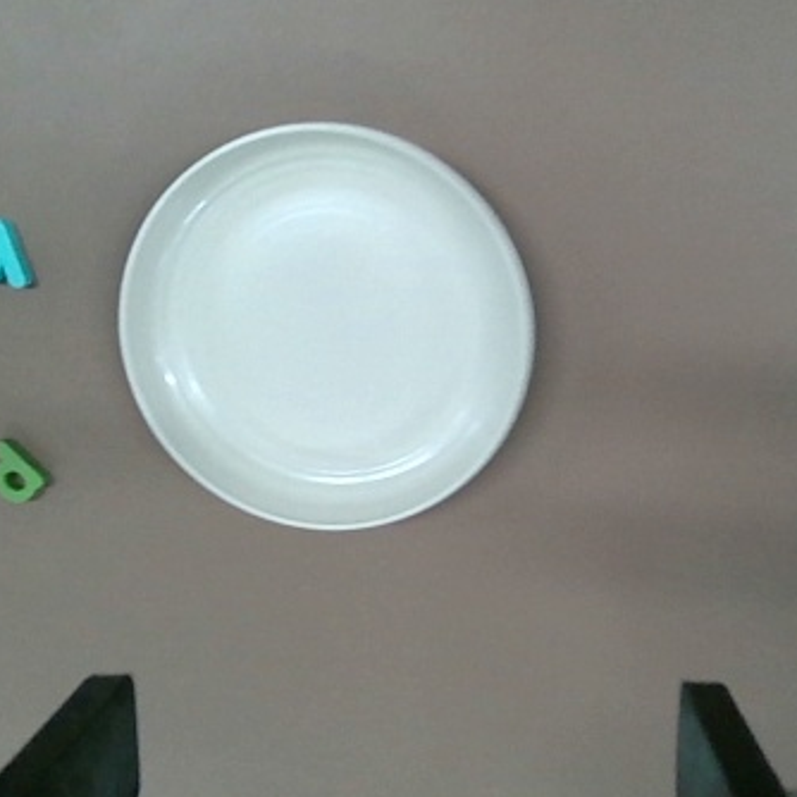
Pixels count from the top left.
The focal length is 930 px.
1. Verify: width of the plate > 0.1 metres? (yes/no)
Yes
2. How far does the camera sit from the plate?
0.460 metres
